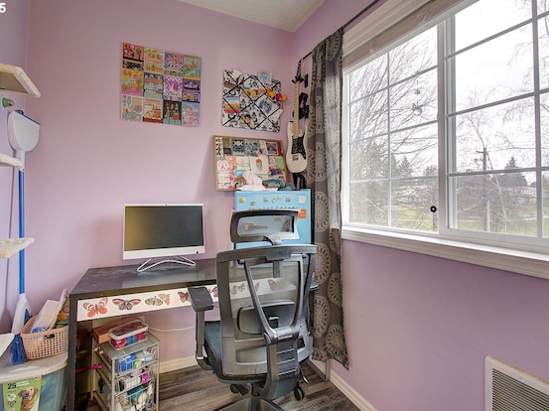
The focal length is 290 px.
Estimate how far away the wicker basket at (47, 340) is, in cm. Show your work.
Edge pixels: (20, 334), (68, 334)
True size ≈ 24.6 cm
Size in pixels = 68 - 20 = 48 px
Depth = focal length · true size / size in pixels = 290 · 24.6 / 48 = 148.6 cm
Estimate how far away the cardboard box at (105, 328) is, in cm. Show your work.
Edge pixels: (92, 337), (140, 318)
True size ≈ 31.6 cm
Size in pixels = √((140 - 92)² + (337 - 318)²) = 52 px
Depth = focal length · true size / size in pixels = 290 · 31.6 / 52 = 176.2 cm
